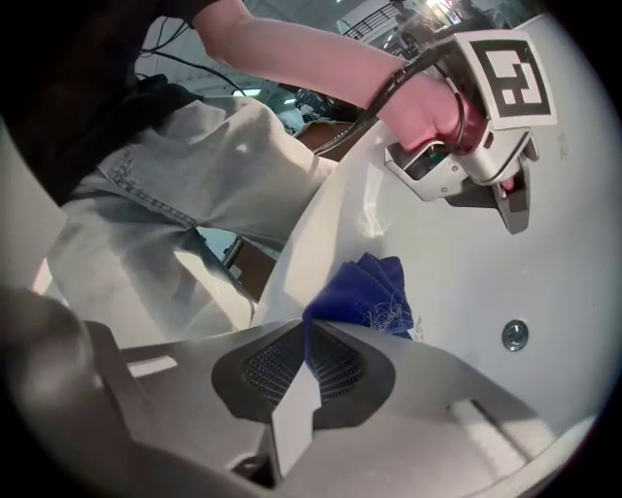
I'm wondering how far the surface at x=211, y=199 is from the blue cloth at x=369, y=292. Answer in a sentence.
Taking depth into account, the blue cloth at x=369, y=292 and the surface at x=211, y=199 are 19.8 centimeters apart.
Judging from the image, how far is the surface at x=355, y=240 from the surface at x=353, y=270? Answer in a sentence.
The surface at x=355, y=240 and the surface at x=353, y=270 are 5.5 centimeters apart.
What's the extra depth of the surface at x=211, y=199 beyond the blue cloth at x=369, y=292? Answer in a sentence.
The surface at x=211, y=199 is more remote from the camera than the blue cloth at x=369, y=292 by 4.7 centimeters.
At what distance from the camera does the surface at x=355, y=240 appear? Answer in a sentence.
Relative to the camera, the surface at x=355, y=240 sits at a depth of 16.4 centimeters.
Ranking the surface at x=212, y=201 and the surface at x=353, y=270 by distance from the camera, which comes out farther? Answer in a sentence.
Of the surface at x=212, y=201 and the surface at x=353, y=270, the one farther from the camera is the surface at x=212, y=201.
Can you tell how far the surface at x=415, y=301 is from the camera? Answer in a sentence.
In this image, the depth of the surface at x=415, y=301 is roughly 16.5 centimeters.
How far is the surface at x=382, y=279 from me, looking through this camera? Answer in a sentence.
The surface at x=382, y=279 is at a depth of 11.6 centimeters.
What distance separates the surface at x=432, y=336 from the camera? Answer in a sentence.
The camera is separated from the surface at x=432, y=336 by 15.3 centimeters.
